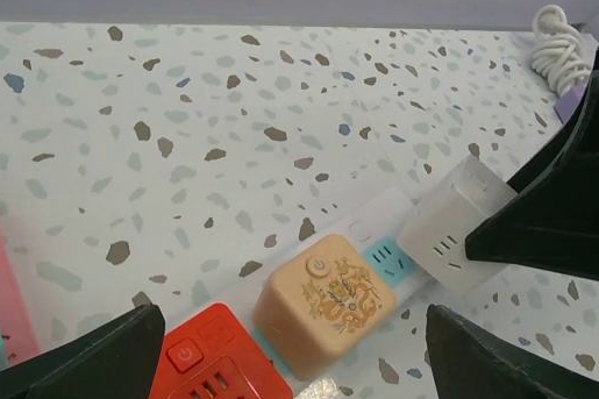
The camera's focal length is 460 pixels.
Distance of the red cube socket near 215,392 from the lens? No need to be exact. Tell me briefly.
20 cm or so.
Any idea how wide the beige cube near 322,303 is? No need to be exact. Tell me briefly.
Just about 7 cm.
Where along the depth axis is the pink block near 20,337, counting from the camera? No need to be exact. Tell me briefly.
The pink block near 20,337 sits about 24 cm away.
